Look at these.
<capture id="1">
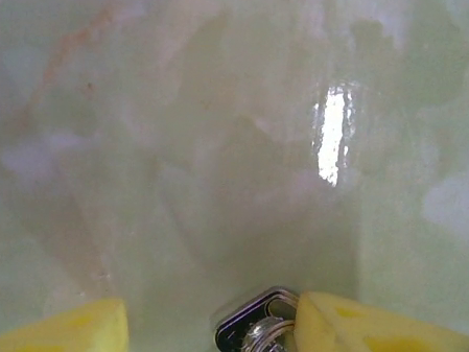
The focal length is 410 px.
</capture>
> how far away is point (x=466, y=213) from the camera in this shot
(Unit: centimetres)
9.6 centimeters
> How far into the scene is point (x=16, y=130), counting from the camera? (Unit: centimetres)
8.2 centimeters
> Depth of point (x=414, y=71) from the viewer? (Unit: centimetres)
8.6 centimeters
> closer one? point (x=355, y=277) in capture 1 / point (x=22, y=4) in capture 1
point (x=22, y=4) in capture 1
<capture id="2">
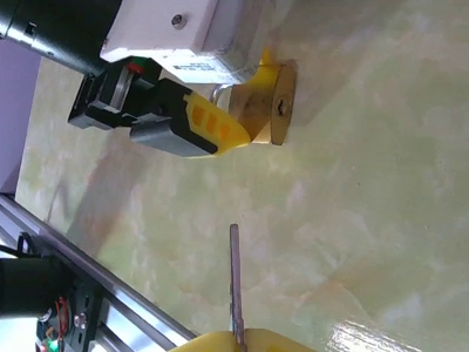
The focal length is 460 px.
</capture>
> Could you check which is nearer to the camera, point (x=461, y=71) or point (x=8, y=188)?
point (x=461, y=71)
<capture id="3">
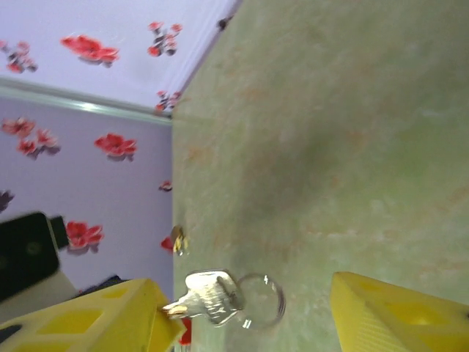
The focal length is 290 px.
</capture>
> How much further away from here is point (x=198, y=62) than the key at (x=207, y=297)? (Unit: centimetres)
60.7 centimeters
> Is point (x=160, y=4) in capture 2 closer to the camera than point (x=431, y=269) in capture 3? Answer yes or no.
yes
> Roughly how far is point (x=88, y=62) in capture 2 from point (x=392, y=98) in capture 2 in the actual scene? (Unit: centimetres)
15.1 centimeters
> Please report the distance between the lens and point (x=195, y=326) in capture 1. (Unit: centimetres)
9.8 centimeters
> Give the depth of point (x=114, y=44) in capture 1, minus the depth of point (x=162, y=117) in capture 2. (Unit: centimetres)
-15.0 centimeters
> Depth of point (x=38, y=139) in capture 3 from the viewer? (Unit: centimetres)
75.3 centimeters
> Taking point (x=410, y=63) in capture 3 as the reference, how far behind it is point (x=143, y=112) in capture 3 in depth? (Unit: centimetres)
65.7 centimeters
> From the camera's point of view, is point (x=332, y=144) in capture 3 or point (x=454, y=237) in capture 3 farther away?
point (x=332, y=144) in capture 3
